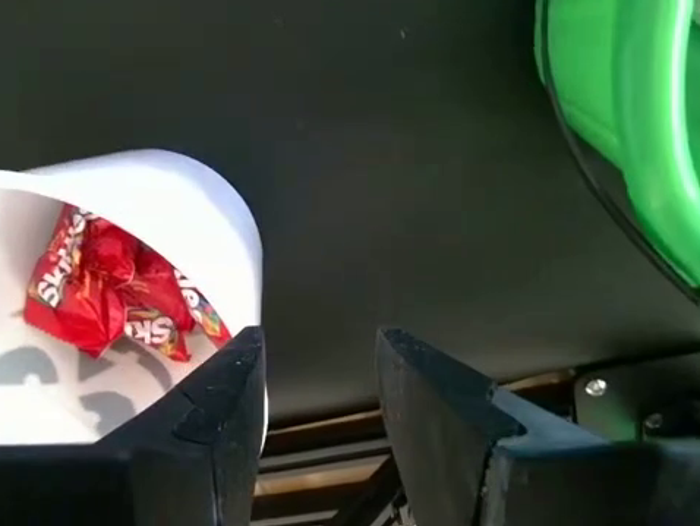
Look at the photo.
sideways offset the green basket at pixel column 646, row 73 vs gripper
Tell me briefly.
Looks like 55 mm right.

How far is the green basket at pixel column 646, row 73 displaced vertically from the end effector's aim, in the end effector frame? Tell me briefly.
Offset is 58 mm up.

